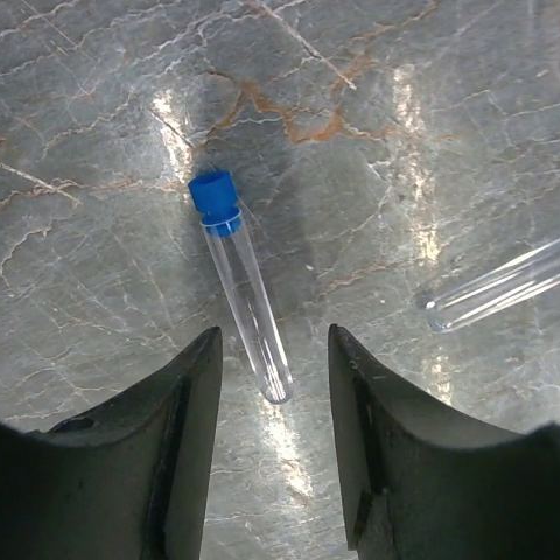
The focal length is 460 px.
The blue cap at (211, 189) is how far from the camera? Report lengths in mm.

About 129 millimetres

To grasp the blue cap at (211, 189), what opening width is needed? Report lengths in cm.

About 1.2 centimetres

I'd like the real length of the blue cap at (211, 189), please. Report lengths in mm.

About 19 millimetres

